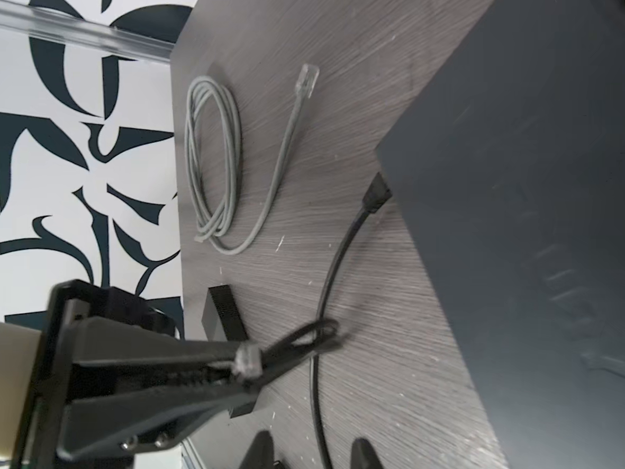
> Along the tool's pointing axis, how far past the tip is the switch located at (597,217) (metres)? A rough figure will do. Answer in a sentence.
Depth-wise, along the approach, the switch located at (597,217) lies in front of the fingers by 0.04 m.
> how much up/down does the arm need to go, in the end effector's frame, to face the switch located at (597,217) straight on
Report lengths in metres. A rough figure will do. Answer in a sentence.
In the wrist view, the vertical jog that puts the tool tip in line with the switch located at (597,217) is 0.05 m up.
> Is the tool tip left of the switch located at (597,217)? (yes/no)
yes
